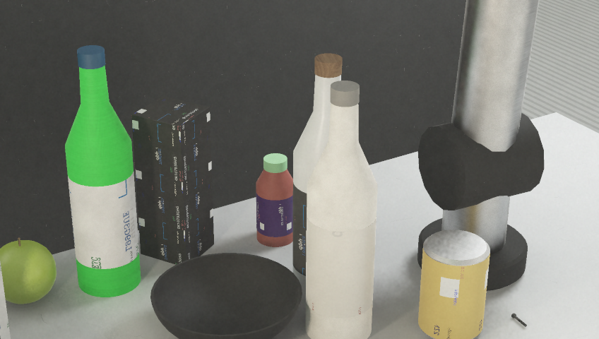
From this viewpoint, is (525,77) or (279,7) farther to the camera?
(279,7)

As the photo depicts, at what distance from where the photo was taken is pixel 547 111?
3.516 metres

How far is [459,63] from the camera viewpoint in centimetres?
127.9

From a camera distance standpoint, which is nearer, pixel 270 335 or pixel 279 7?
pixel 270 335

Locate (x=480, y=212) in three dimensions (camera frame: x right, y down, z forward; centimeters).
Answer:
(21.6, 5.1, 133.0)

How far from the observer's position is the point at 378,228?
1487 millimetres

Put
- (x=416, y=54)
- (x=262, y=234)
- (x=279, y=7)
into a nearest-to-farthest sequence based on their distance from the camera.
(x=262, y=234) < (x=279, y=7) < (x=416, y=54)

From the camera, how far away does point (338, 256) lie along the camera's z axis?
1193 millimetres

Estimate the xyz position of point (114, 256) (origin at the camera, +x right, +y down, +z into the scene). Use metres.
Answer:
(-0.218, 0.103, 1.312)

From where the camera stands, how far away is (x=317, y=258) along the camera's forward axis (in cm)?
120.6

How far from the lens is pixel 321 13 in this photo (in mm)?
1817

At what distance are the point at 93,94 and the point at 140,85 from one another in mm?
452

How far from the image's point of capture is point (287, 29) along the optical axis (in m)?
1.794

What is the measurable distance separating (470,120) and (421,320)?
237mm

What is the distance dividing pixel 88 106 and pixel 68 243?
0.533 m

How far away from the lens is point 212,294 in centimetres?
132.1

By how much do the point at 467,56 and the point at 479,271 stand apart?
24.1cm

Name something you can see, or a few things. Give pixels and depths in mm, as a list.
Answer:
- bottle (102, 187): 1268 mm
- can (453, 284): 1217 mm
